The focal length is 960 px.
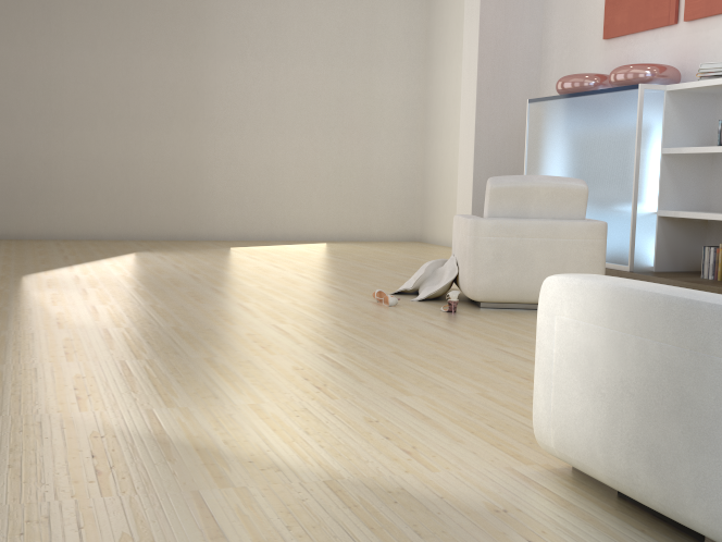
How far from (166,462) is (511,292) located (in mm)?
3763

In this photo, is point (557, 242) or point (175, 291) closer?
point (557, 242)

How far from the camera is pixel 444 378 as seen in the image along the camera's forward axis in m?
3.98

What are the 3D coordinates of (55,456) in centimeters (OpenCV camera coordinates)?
(-87, 53, 271)

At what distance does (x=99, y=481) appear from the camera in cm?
250

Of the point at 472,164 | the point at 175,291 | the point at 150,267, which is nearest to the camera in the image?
the point at 175,291

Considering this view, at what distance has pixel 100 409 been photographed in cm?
327

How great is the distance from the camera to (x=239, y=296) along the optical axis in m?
6.47

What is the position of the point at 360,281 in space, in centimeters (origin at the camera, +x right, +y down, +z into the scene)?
(-1, 8, 766)

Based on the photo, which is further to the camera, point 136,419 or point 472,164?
point 472,164

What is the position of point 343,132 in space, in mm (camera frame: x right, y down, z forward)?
(-232, -1777, 12387)

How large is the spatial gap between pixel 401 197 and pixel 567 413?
10.3m

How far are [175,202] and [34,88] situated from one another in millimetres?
2091

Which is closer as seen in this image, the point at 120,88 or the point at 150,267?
the point at 150,267

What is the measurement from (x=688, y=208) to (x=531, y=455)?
5.08m

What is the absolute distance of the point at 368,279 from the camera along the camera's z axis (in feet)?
25.7

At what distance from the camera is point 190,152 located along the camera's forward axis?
11753 mm

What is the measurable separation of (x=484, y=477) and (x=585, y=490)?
27 centimetres

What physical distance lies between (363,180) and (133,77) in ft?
10.4

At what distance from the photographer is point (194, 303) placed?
6.07 m

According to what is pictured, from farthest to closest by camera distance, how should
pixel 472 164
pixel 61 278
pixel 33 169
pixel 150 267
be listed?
pixel 33 169 > pixel 472 164 > pixel 150 267 > pixel 61 278

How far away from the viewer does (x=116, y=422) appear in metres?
3.10

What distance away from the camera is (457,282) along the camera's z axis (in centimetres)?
658
